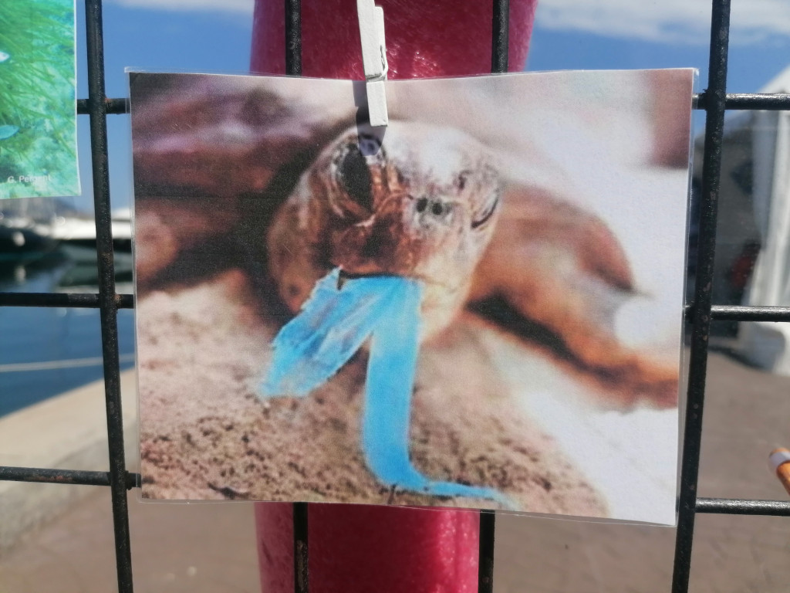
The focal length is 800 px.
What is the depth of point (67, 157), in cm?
42.4
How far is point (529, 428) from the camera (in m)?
0.409
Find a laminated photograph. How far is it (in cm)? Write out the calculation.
Pixel: (414, 291)
Edges: (137, 283), (683, 299)
Span in pixels = √((683 − 137)² + (299 − 283)²) = 546 px
Real span ≈ 27.5 cm
Distance = focal length × real span ÷ span in pixels = 800 × 27.5 ÷ 546 = 40.3 cm
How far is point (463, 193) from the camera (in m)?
0.398
